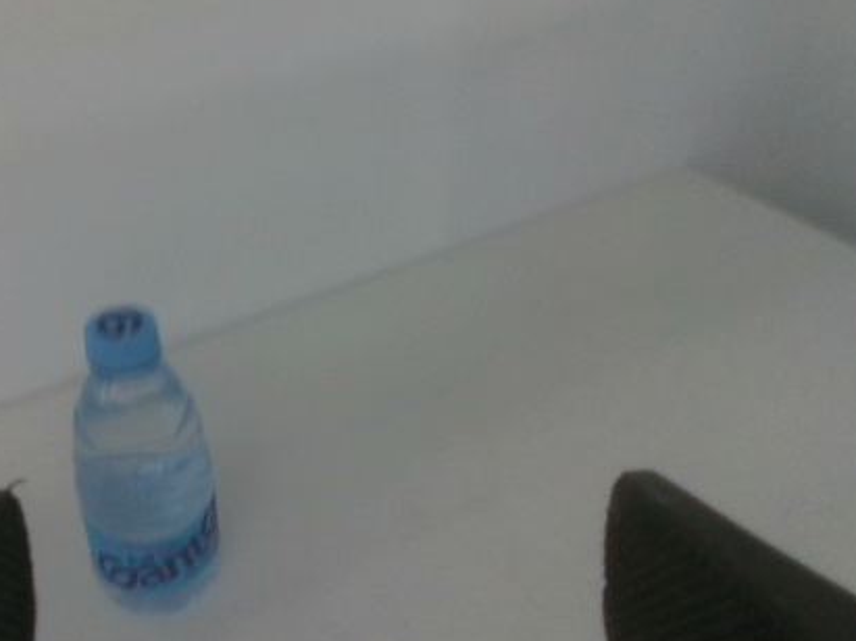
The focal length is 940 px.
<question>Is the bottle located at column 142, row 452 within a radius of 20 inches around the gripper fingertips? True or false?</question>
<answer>True</answer>
